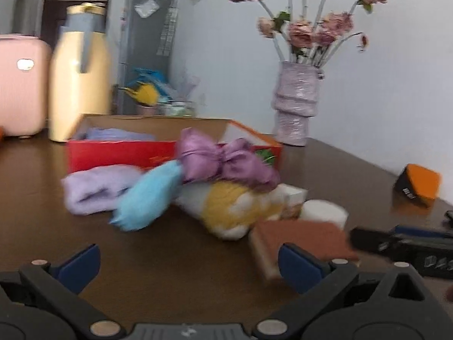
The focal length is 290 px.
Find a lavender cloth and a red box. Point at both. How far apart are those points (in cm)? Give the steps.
Lavender cloth: pixel (100, 188), depth ≈ 31.1 cm
Red box: pixel (123, 154), depth ≈ 36.9 cm
Gap in the image plane ≈ 4.4 cm
Depth gap = 36.9 - 31.1 = 5.8 cm
Total distance = sqrt(gap in the image plane^2 + depth gap^2) = sqrt(4.4^2 + 5.8^2) = 7.3 cm
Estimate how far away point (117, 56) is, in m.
4.028
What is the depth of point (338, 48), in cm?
80.9
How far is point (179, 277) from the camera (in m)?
0.231
